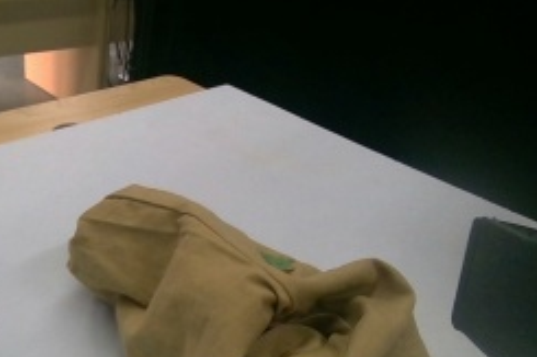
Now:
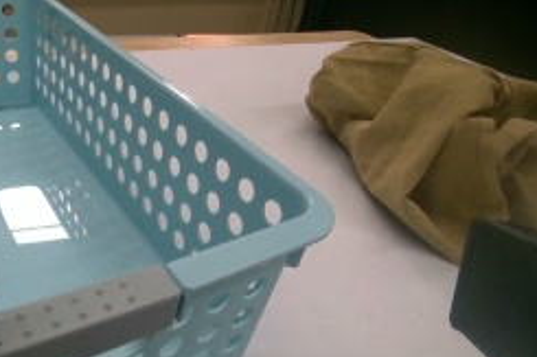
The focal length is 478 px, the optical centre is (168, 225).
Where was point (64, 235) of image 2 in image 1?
out of view
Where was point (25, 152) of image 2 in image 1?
out of view
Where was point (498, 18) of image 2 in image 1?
[313, 32]
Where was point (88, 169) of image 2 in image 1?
out of view
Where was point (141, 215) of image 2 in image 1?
out of view
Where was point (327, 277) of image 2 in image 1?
out of view
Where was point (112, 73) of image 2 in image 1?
out of view
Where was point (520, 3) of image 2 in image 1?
[329, 17]
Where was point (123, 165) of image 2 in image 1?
out of view
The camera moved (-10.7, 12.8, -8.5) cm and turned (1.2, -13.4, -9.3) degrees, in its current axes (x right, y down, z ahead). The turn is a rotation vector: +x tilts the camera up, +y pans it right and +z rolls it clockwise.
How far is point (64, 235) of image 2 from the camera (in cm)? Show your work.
In image 1: out of view, so can't triangulate
Depth by eye ≈ 25.2 cm
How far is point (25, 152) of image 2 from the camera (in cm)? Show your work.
In image 1: out of view, so can't triangulate
Depth by eye ≈ 31.1 cm
